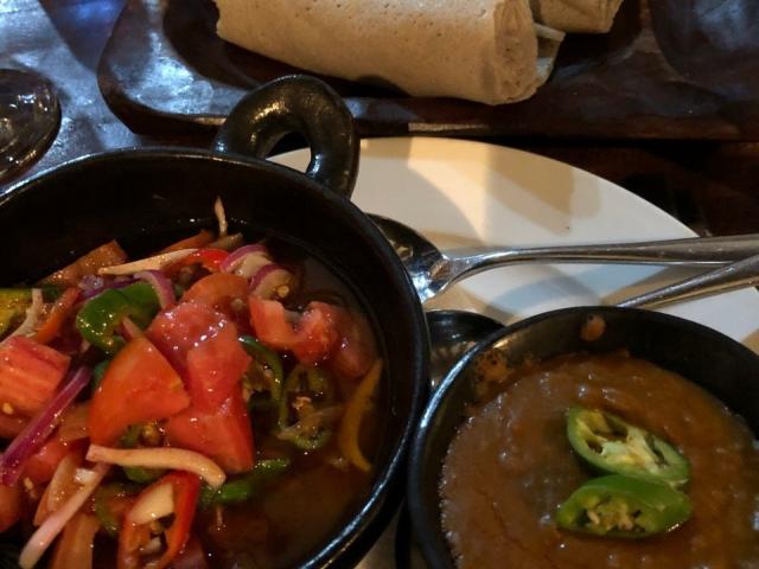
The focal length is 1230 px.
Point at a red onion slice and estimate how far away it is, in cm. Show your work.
Position in the image: (241, 255)
Opposite edges: (218, 267), (265, 245)
Size in the image = √((265 − 218)² + (267 − 245)²) = 52 px
True size ≈ 1.7 cm
Depth = focal length × true size ÷ size in the image = 1230 × 1.7 ÷ 52 = 40.2 cm
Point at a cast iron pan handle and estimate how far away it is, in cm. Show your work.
Position in the image: (297, 117)
Opposite edges: (234, 108), (357, 148)
Size in the image = √((357 − 234)² + (148 − 108)²) = 129 px
True size ≈ 4.4 cm
Depth = focal length × true size ÷ size in the image = 1230 × 4.4 ÷ 129 = 42.0 cm
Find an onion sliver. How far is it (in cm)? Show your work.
Position in the image: (160, 460)
Opposite edges: (88, 449), (223, 471)
Size in the image = √((223 − 88)² + (471 − 449)²) = 137 px
True size ≈ 3.9 cm
Depth = focal length × true size ÷ size in the image = 1230 × 3.9 ÷ 137 = 35.0 cm
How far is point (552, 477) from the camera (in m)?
0.357
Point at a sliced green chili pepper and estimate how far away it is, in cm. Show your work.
Position in the image: (623, 507)
Opposite edges: (556, 512), (690, 506)
Size in the image = √((690 − 556)² + (512 − 506)²) = 134 px
True size ≈ 3.7 cm
Depth = focal length × true size ÷ size in the image = 1230 × 3.7 ÷ 134 = 34.0 cm
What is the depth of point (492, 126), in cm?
52.3
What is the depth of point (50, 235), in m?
0.405
